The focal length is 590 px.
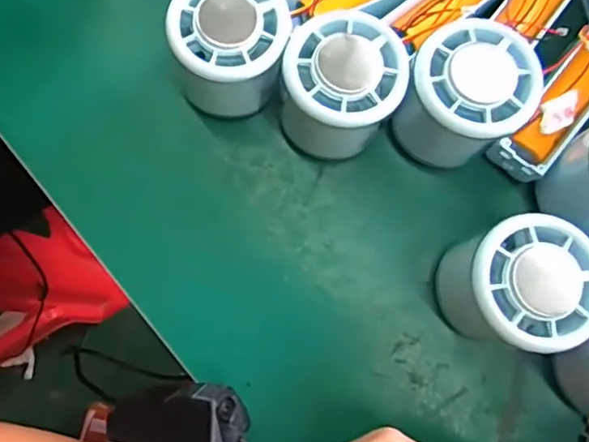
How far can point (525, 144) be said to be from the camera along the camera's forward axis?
30.0cm

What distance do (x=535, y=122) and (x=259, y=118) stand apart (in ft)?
0.47

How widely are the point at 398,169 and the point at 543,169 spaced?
7.2 centimetres

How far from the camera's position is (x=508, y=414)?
306mm

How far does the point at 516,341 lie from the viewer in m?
0.25

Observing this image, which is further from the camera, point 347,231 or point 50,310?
point 50,310

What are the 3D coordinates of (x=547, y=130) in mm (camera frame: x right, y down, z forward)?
(122, -45, 290)

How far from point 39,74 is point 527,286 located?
0.973ft

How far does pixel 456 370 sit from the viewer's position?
309 mm

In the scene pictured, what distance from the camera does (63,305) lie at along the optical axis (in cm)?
87.6

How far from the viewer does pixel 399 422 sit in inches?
12.15

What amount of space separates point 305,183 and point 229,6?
0.10 m

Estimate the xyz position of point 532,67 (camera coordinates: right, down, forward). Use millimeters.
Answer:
(108, -70, 270)

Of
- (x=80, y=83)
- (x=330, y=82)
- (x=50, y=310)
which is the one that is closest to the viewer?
(x=330, y=82)

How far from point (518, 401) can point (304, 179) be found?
0.509ft

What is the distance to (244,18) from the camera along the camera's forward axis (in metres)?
0.27

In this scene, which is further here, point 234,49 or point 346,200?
point 346,200

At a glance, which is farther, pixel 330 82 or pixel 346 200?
pixel 346 200

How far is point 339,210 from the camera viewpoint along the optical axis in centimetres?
32.0

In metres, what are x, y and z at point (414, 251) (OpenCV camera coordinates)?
(0.063, 0.015, 0.316)

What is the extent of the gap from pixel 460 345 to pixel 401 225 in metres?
0.07

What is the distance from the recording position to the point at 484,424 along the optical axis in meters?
0.31

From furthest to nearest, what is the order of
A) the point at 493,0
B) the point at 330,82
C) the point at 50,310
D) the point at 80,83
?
the point at 50,310
the point at 80,83
the point at 493,0
the point at 330,82
